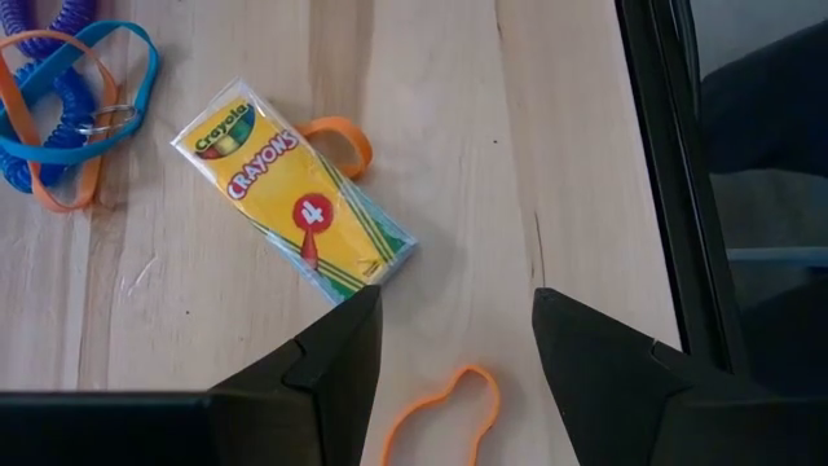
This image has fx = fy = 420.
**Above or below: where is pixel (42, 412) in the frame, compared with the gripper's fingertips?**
below

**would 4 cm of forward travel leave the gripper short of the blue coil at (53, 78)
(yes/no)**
yes

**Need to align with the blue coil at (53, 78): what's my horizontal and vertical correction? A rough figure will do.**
left by 16 cm; up by 6 cm

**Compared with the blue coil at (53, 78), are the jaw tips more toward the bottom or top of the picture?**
bottom

